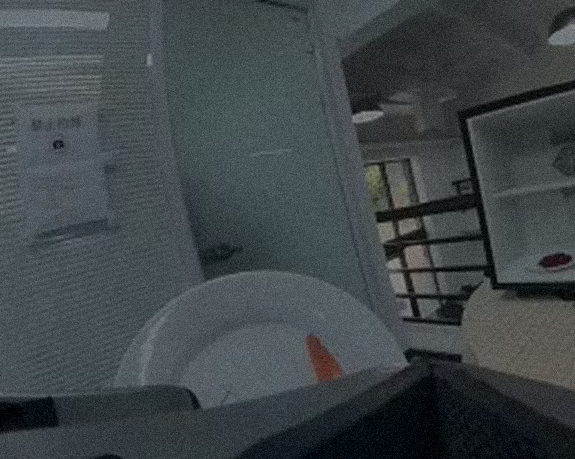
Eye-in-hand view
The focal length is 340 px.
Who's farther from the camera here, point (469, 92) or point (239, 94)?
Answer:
point (469, 92)
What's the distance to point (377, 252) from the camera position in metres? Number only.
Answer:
2.00
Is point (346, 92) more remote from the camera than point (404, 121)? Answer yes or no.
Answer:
no
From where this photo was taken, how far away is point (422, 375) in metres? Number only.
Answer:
0.09
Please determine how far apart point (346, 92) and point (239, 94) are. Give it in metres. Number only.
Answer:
0.68
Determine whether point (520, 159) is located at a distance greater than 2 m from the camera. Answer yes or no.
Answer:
no
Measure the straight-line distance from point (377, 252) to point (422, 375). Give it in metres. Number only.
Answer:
1.97
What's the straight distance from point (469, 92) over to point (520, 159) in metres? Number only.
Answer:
4.43
